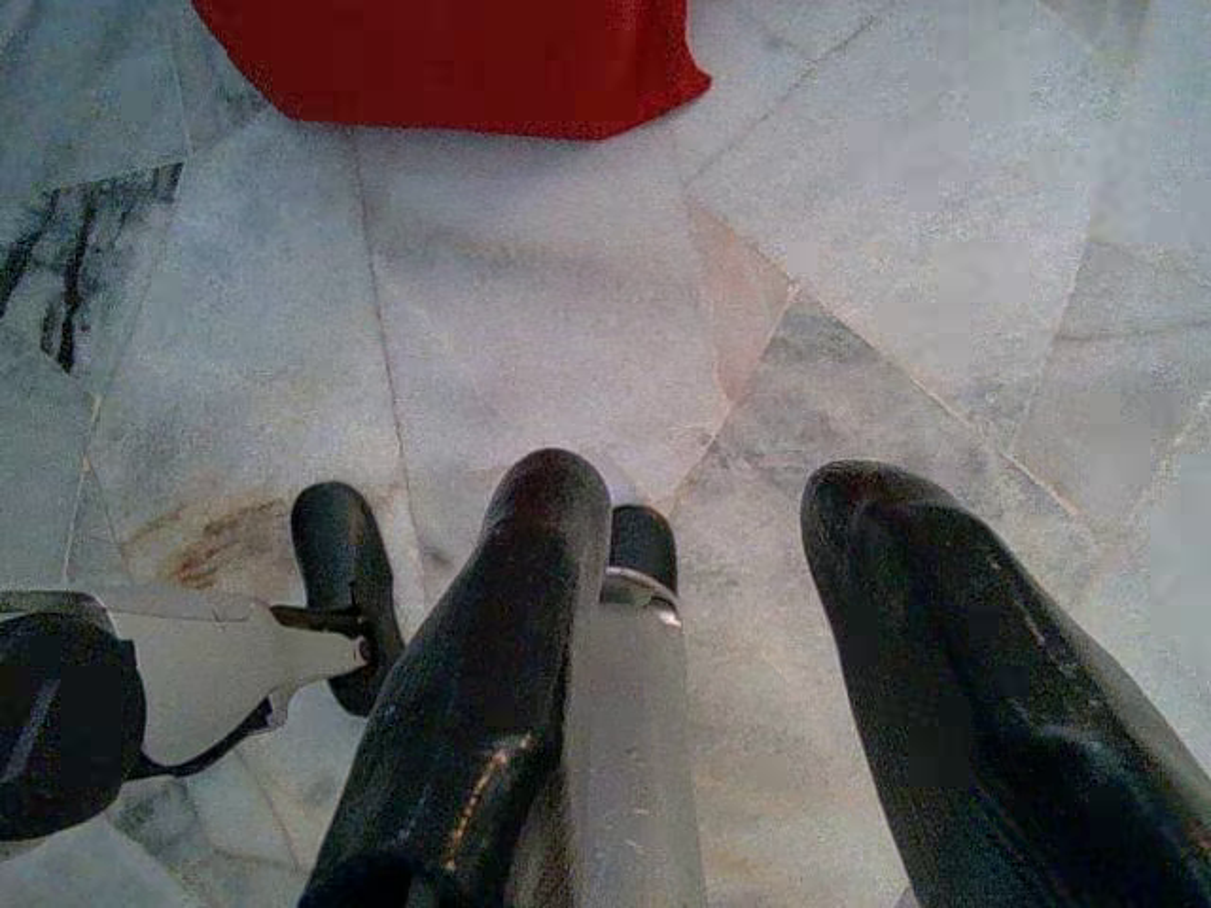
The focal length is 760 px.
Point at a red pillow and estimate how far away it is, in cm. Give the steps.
Location: (455, 57)
Edge pixels: (241, 70), (704, 70)
Apparent span = 704 - 241 = 463 px
Actual span ≈ 36.2 cm
Depth = focal length × actual span / apparent span = 760 × 36.2 / 463 = 59.4 cm
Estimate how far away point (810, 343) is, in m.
0.615
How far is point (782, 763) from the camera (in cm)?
60.9
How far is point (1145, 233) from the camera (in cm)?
60.5
